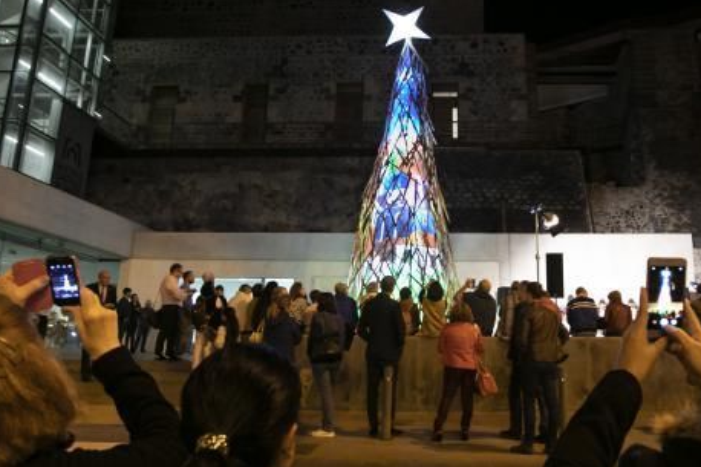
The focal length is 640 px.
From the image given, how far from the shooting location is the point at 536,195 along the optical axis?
17646mm

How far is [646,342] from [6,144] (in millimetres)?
17946

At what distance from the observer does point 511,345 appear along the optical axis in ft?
20.6

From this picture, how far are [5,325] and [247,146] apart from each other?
61.8ft

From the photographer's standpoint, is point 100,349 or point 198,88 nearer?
point 100,349

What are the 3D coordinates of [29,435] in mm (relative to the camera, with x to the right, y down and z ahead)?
(-620, 394, 1352)

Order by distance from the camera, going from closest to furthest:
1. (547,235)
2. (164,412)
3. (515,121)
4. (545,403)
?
(164,412), (545,403), (547,235), (515,121)

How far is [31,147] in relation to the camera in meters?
17.4

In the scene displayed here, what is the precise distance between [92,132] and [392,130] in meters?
11.9

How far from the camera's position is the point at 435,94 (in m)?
20.8

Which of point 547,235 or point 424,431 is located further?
point 547,235

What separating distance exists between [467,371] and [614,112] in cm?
1855

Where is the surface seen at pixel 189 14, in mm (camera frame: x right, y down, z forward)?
(-5972, -8253, 24516)

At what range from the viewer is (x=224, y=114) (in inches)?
846

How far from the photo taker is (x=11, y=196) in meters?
12.4

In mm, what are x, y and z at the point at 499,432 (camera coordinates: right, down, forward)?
(1671, 2202, 7027)

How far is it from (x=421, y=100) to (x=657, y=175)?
10732 mm

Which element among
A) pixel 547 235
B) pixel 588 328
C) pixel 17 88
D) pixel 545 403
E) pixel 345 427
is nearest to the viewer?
pixel 545 403

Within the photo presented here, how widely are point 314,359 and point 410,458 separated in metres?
1.66

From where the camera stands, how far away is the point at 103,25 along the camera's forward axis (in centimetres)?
2030

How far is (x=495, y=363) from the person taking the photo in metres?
8.42

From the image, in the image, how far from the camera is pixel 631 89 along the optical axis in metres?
19.8

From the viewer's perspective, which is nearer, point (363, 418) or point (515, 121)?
point (363, 418)
